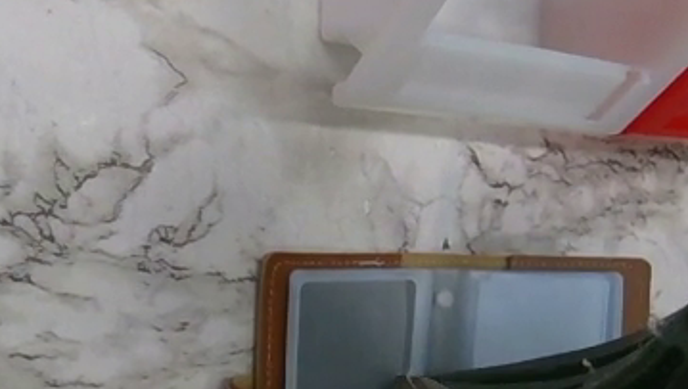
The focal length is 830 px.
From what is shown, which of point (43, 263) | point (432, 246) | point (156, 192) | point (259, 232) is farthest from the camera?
point (432, 246)

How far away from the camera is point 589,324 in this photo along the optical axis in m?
0.351

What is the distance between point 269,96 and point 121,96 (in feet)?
0.167

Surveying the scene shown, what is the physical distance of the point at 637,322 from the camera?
1.218ft

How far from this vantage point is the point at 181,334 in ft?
0.824

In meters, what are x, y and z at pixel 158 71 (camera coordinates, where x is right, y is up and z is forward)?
(-0.056, 0.037, 0.249)

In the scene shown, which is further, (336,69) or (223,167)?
(336,69)

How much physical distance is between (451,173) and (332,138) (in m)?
0.054

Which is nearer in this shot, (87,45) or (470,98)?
(87,45)

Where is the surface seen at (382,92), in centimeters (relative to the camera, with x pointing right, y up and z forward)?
(1.0, 3.0, 25.8)

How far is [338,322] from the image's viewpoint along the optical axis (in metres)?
0.278

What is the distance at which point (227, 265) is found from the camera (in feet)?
0.859

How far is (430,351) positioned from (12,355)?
148mm

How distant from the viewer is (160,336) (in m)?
0.247

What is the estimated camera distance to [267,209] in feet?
0.888

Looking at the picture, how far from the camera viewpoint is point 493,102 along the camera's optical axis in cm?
28.6

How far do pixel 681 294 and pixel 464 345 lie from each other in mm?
137

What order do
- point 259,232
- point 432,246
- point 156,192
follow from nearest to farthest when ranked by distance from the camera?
point 156,192, point 259,232, point 432,246

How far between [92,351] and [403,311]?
0.112m

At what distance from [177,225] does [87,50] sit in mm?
58

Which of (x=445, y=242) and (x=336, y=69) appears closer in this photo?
(x=336, y=69)

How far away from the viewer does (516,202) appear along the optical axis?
338 millimetres

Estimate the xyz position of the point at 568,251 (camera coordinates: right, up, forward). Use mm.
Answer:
(88, -24, 356)
